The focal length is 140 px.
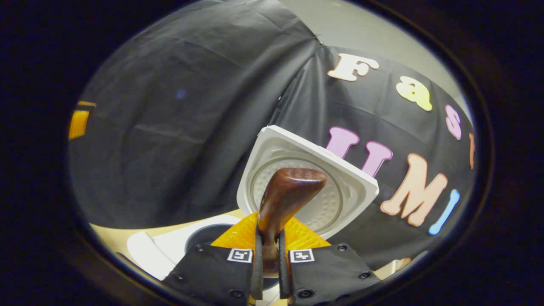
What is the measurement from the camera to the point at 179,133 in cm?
55.5

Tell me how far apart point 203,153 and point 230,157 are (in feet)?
0.542

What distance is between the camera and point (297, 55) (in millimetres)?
630

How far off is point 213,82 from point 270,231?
0.725m

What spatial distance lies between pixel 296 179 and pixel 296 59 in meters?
0.919

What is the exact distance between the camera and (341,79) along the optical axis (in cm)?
54.9

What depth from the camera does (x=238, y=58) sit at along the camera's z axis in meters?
0.524

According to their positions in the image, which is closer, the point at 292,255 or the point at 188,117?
the point at 292,255

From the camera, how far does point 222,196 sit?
0.757m

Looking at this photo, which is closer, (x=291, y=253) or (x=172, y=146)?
(x=291, y=253)

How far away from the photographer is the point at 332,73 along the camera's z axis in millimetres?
576

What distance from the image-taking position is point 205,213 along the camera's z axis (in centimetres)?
79.8

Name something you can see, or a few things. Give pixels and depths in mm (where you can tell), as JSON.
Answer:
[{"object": "white square-bodied rice cooker", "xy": [170, 246]}, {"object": "dark brown wooden spoon", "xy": [284, 199], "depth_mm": 73}, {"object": "dimpled metal inner plate", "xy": [324, 206]}, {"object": "dark inner pot", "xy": [203, 235]}]

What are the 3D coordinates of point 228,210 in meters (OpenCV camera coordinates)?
(-0.261, 0.370, 0.742)

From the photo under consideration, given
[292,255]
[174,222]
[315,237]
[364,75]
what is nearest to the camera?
[292,255]

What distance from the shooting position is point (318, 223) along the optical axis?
20.7cm

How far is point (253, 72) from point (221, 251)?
2.609ft

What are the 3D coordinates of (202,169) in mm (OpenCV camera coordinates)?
(-399, 85, 717)
